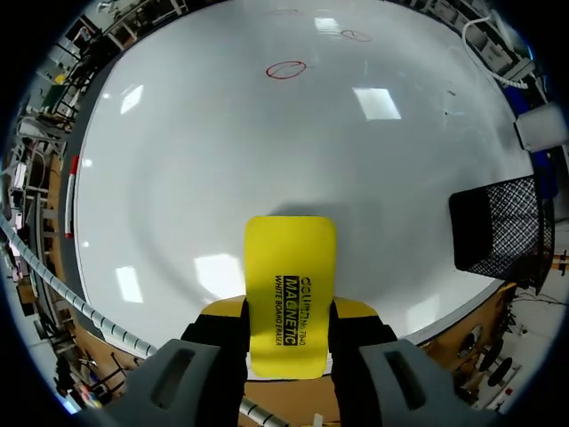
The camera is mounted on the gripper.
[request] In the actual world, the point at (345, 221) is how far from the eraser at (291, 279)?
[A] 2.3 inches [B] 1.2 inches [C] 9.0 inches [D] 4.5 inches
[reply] A
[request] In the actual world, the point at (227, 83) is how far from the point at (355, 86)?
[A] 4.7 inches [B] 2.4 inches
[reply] A
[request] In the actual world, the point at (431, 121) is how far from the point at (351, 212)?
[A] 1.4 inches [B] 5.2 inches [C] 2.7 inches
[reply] B
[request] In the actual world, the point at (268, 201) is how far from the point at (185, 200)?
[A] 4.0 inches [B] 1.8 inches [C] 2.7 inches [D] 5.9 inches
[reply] C
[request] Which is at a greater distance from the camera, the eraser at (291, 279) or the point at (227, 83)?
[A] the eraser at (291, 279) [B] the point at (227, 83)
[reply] B
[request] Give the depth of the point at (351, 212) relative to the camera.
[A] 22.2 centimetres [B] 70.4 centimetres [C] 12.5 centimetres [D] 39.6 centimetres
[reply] C
